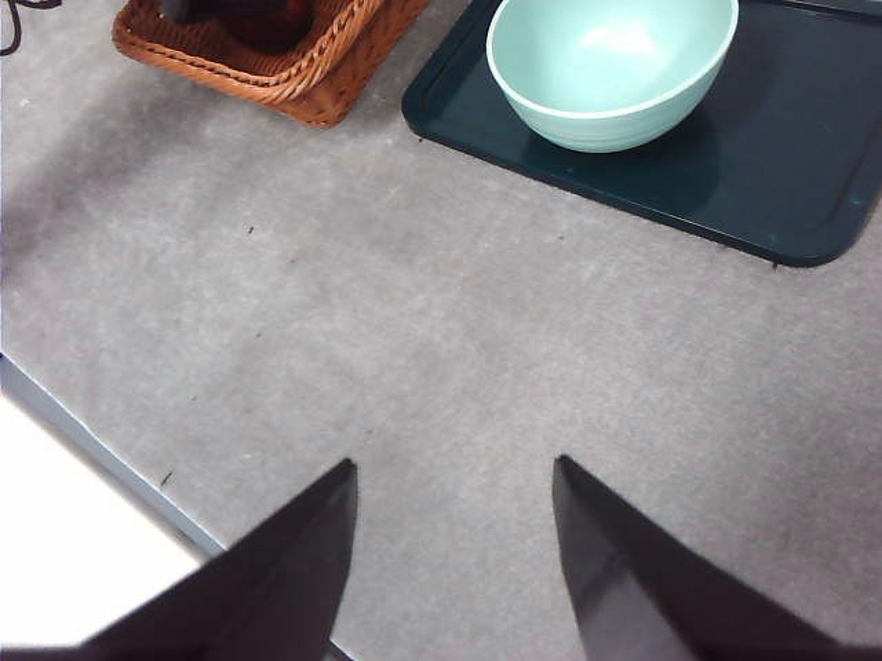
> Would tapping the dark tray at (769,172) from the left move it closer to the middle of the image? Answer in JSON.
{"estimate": "no"}
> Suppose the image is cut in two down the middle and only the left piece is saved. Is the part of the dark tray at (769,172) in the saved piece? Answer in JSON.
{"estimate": "no"}
